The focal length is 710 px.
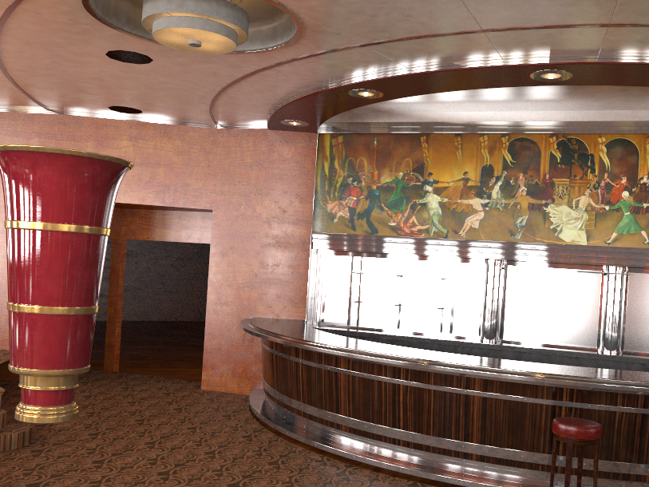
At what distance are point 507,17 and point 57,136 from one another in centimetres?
663

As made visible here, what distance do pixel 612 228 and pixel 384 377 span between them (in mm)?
3699

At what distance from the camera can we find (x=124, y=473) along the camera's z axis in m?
5.70

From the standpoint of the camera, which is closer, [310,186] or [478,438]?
[478,438]

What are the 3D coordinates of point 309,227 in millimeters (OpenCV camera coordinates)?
(-199, -215, 9464)

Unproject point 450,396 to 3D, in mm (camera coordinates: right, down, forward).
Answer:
(1062, 1287, 5872)

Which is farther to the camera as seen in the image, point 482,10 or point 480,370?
point 480,370

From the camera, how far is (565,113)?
27.5 ft

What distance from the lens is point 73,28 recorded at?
6.05 meters

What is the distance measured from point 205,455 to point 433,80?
13.1 feet

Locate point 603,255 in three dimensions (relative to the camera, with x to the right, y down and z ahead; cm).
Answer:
(326, 13, 816)

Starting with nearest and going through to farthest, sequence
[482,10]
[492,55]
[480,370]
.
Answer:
[482,10], [480,370], [492,55]

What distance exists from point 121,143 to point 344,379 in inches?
195

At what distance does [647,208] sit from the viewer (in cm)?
805

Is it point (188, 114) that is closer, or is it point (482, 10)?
point (482, 10)

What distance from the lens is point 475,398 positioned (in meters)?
5.77

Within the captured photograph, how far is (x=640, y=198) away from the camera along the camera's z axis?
8083 millimetres

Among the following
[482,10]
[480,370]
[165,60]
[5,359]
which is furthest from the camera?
[5,359]

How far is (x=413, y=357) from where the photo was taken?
5960 millimetres

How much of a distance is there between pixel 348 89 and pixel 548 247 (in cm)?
319

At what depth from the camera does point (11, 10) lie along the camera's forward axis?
5.72m

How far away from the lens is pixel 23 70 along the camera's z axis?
7.60 m

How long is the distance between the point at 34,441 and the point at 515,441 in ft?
14.1
